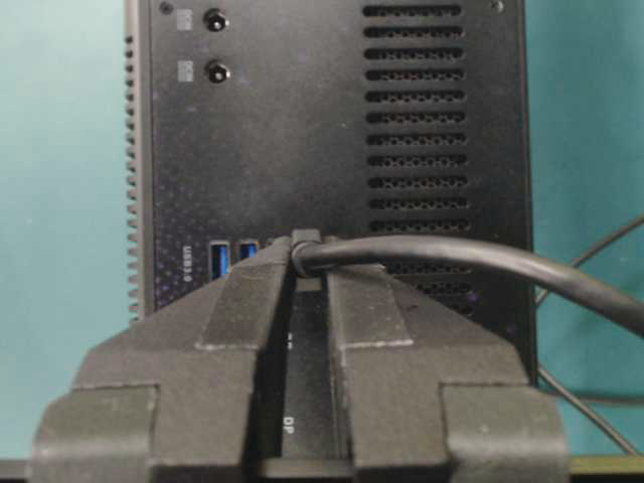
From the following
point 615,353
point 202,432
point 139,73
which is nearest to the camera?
point 202,432

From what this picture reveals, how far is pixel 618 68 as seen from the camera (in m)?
0.348

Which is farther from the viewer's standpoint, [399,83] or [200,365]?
[399,83]

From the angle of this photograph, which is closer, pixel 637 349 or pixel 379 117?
pixel 379 117

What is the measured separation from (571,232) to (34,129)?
0.291 m

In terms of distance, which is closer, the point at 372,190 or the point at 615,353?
the point at 372,190

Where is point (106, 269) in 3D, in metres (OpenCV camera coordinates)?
(-0.112, 0.010, 0.347)

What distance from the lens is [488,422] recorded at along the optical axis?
0.248 ft

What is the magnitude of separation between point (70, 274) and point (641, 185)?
12.13 inches

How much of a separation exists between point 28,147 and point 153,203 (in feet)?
0.666

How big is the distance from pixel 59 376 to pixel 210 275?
218mm

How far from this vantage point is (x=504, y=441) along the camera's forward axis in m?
0.073

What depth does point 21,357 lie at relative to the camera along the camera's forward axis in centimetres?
35.9

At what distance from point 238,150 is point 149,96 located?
0.095 feet

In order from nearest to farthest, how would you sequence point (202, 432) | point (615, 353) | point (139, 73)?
1. point (202, 432)
2. point (139, 73)
3. point (615, 353)

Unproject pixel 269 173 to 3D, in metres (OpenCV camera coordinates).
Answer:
(-0.014, -0.022, 0.184)

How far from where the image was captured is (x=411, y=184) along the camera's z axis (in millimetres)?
190

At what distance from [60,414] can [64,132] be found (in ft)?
0.972

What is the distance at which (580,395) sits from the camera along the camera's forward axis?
34.4 cm

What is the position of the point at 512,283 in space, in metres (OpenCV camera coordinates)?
(0.056, 0.009, 0.188)

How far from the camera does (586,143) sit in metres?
0.347

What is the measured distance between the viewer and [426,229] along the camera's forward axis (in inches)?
7.36

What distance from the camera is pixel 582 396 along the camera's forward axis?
343mm
